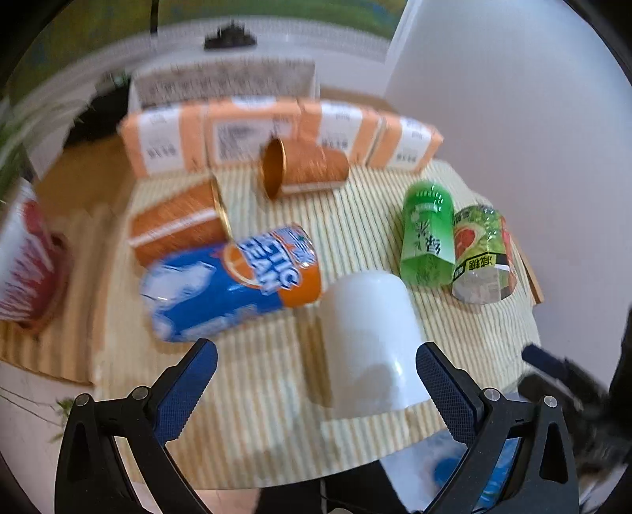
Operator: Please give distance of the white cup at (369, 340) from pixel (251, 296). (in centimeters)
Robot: Approx. 8.2cm.
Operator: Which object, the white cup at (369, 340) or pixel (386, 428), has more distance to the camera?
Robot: Pixel (386, 428).
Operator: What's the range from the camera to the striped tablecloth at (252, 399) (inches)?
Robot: Approx. 6.7in.
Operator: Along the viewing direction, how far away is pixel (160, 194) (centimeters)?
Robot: Approx. 24.6cm.
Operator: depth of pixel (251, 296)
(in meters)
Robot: Approx. 0.158m.
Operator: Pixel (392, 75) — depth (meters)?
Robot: Approx. 1.286m.
